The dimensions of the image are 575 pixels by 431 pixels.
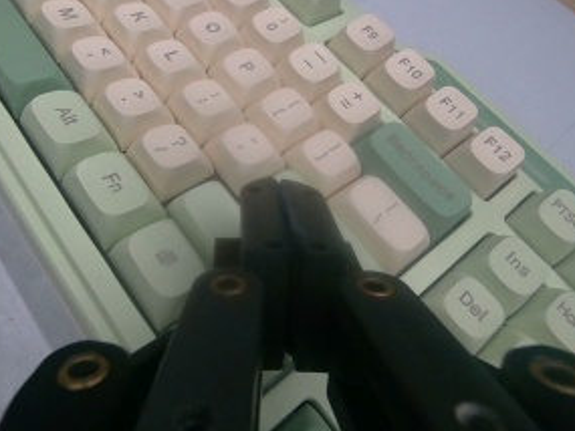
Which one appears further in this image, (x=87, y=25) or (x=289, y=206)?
(x=87, y=25)

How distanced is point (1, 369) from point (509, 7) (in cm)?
32.3

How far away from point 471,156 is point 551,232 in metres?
0.031

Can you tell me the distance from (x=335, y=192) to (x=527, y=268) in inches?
2.14

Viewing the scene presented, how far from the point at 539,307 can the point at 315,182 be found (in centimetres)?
6.7

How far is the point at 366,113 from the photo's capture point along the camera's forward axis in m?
0.135

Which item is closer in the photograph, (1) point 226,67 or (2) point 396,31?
(1) point 226,67

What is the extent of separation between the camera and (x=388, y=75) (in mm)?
146

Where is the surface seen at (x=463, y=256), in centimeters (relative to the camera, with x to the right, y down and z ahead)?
(4.9, 1.2, 13.0)

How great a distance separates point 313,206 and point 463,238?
0.205ft

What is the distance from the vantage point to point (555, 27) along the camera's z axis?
28.9 cm

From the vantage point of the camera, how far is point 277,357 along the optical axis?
0.257 feet

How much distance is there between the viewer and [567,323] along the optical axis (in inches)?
4.70

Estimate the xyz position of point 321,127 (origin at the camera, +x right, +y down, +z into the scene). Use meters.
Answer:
(0.010, -0.027, 0.135)

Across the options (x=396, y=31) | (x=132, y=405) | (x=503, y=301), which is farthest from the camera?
(x=396, y=31)

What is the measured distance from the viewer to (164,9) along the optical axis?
0.139 metres

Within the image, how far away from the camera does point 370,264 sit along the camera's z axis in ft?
0.385

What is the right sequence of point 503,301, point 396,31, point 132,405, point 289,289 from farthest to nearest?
point 396,31 → point 503,301 → point 289,289 → point 132,405

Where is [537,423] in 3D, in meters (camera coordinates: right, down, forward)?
(0.030, 0.025, 0.056)

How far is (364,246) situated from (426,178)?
1.15 inches

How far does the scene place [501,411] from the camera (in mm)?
52

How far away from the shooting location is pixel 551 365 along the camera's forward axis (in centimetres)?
6.3

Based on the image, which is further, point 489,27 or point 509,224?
point 489,27
